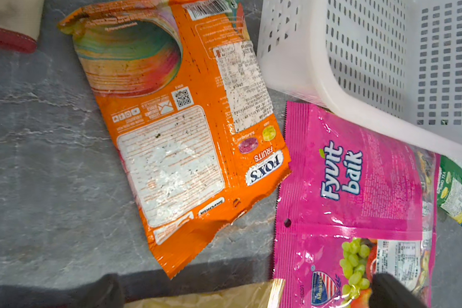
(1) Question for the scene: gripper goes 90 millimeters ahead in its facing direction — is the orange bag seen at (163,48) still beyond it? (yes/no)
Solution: yes
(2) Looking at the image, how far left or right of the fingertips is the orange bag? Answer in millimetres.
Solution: 50 left
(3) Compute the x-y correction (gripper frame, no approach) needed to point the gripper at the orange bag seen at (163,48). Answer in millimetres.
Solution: 50 left / 52 up
